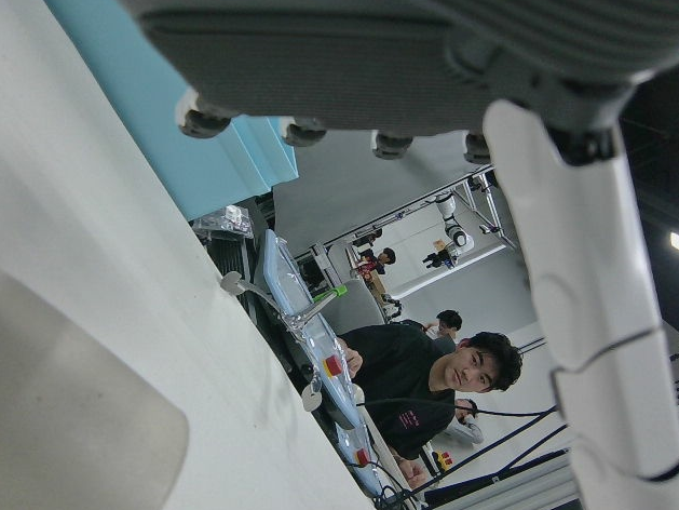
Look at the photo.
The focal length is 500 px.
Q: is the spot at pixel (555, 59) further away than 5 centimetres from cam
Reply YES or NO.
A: YES.
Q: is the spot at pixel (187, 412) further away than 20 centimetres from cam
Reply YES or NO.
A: YES.
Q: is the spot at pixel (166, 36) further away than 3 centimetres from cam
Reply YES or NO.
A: YES.
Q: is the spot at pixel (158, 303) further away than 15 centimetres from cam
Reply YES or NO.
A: YES.
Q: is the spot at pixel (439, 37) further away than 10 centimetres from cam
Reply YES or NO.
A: NO.
